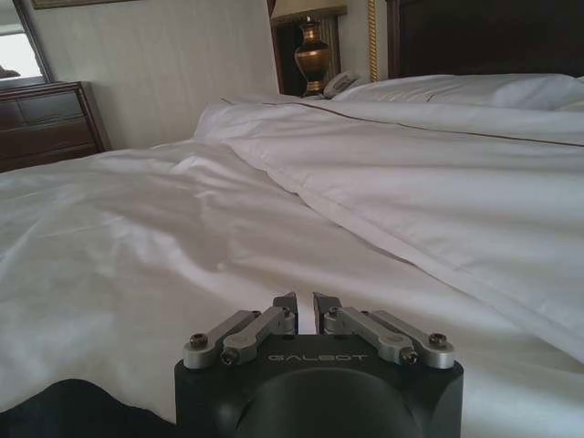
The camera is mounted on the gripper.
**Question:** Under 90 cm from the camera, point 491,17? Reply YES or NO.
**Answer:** NO

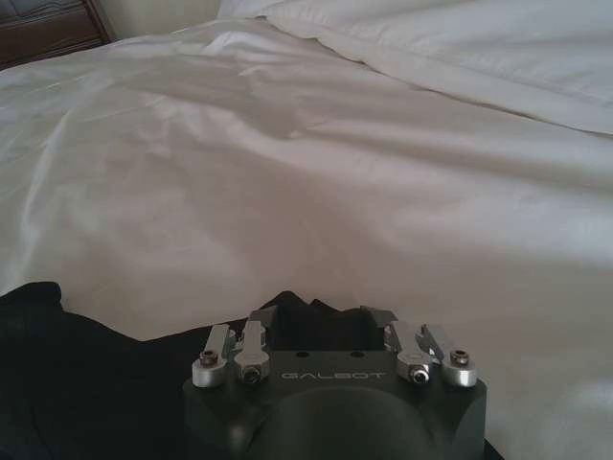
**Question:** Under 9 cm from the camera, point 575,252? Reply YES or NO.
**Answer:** NO

